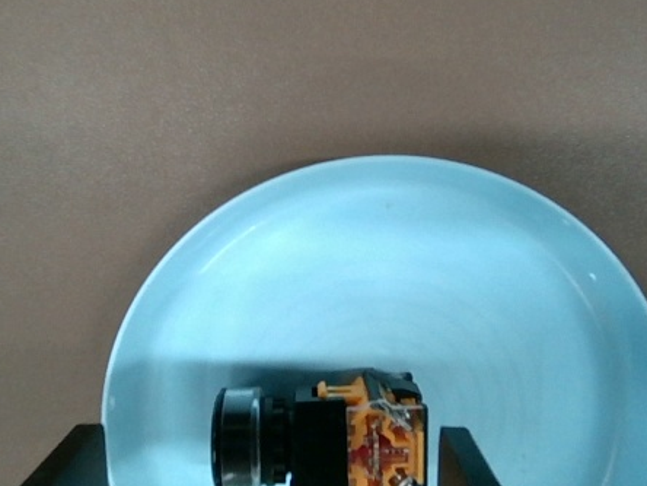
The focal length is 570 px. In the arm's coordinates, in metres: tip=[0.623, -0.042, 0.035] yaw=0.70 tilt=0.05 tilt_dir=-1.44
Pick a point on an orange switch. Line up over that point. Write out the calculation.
Orange switch: pixel (327, 444)
Going straight down, the gripper lands at: (275, 442)
Gap right in the image ~ 0.016 m
Gap up in the image ~ 0.000 m
Image right, in the arm's axes = (cos(yaw), sin(yaw)) = (cos(0.70), sin(0.70)) = (0.765, 0.644)
Image up, in the arm's axes = (-sin(yaw), cos(yaw)) = (-0.644, 0.765)
Move = gap right * image right + gap up * image up = 0.016 * (0.765, 0.644) + 0.000 * (-0.644, 0.765) = (0.012, 0.010) m
Target = tip + move = (0.623, -0.042) + (0.012, 0.010) = (0.635, -0.032) m
Length of the move = sqrt(0.012**2 + 0.010**2) = 0.016 m
Lined up to begin with (within 0.02 m)? 0.016 < 0.02, so yes
